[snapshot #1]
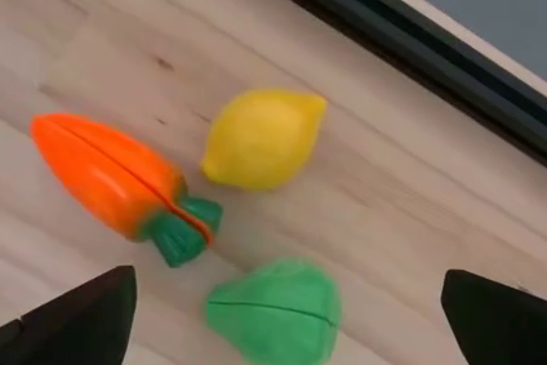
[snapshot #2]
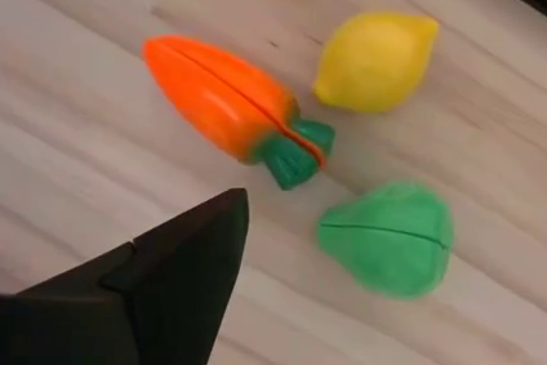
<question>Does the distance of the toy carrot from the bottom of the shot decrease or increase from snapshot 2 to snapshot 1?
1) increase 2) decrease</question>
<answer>2</answer>
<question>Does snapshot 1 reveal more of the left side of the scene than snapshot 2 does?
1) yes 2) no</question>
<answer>2</answer>
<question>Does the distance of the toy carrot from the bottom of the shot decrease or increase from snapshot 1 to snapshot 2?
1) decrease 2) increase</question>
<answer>2</answer>
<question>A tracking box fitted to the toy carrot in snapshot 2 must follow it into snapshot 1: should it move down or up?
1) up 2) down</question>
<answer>2</answer>
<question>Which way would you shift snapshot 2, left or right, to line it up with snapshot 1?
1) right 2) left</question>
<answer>2</answer>
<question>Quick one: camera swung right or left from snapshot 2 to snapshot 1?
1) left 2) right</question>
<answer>2</answer>
